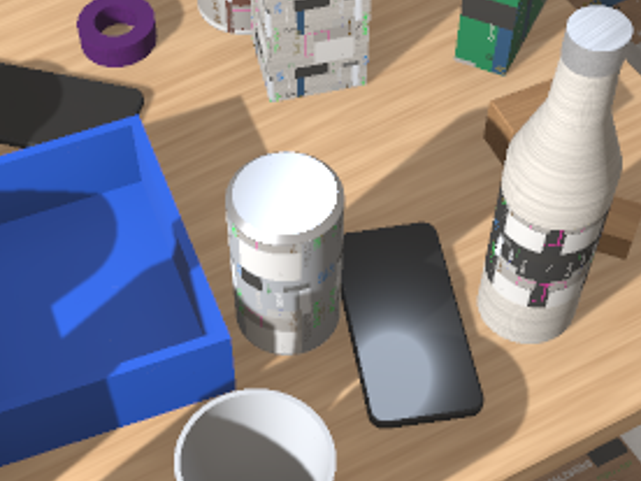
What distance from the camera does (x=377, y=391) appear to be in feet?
2.435

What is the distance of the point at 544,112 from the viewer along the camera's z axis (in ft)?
2.130

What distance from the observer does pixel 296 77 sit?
878mm

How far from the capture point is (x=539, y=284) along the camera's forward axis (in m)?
0.722

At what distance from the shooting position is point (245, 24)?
3.016 ft

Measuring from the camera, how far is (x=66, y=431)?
0.714m

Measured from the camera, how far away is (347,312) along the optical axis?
2.550ft

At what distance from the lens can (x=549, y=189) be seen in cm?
66.0

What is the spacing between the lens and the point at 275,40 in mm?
845
